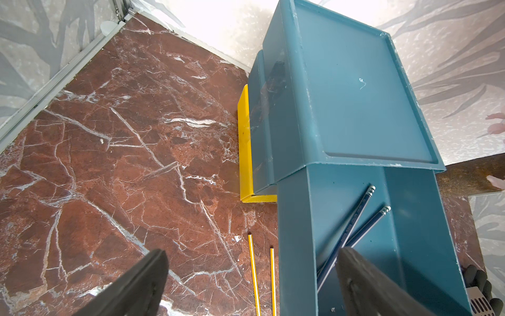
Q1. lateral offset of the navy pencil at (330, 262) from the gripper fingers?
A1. 0.089 metres to the right

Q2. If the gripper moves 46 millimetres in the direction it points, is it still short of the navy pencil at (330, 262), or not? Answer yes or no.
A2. Yes

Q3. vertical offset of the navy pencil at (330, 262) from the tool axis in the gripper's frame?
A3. 0.100 metres down

